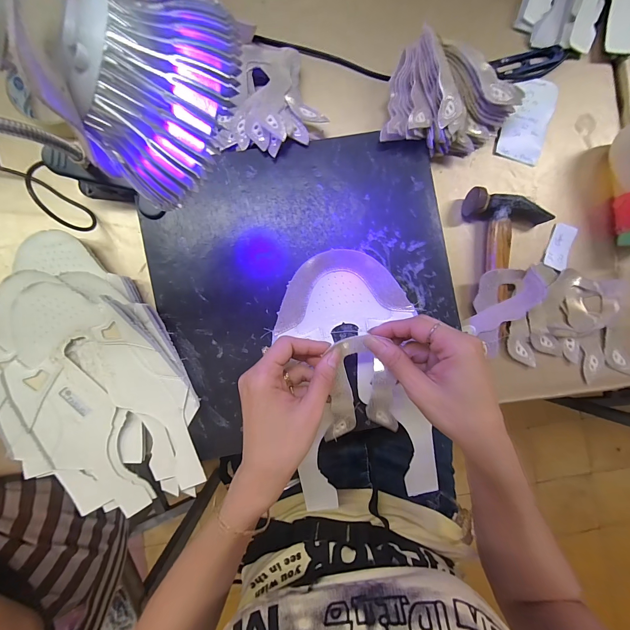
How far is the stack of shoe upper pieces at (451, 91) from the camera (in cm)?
31.4
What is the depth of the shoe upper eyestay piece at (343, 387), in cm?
28.2
